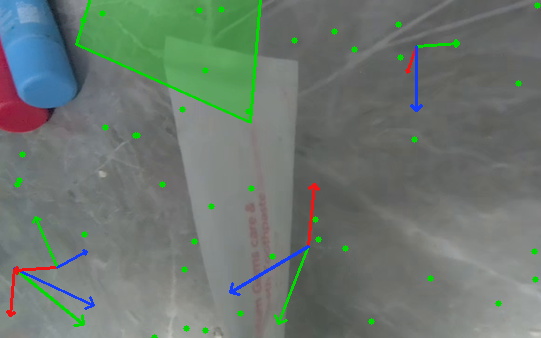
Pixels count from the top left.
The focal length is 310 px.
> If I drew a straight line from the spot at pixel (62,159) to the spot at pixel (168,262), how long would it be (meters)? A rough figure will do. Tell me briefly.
Estimated: 0.10 m.
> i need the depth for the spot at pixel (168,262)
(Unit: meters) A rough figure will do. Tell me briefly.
About 0.15 m from the camera.
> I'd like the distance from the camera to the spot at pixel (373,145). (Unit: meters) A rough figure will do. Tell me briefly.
Depth: 0.12 m.
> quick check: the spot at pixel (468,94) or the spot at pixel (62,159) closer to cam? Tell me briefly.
The spot at pixel (468,94), I think.
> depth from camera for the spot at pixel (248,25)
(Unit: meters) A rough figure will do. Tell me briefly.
It's roughly 0.14 m from the lens.
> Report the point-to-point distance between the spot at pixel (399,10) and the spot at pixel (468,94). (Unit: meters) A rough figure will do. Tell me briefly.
Just about 0.04 m.
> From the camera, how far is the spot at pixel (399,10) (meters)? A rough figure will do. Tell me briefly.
Its depth is about 0.11 m.
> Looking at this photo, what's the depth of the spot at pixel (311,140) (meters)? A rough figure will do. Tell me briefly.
About 0.13 m from the camera.
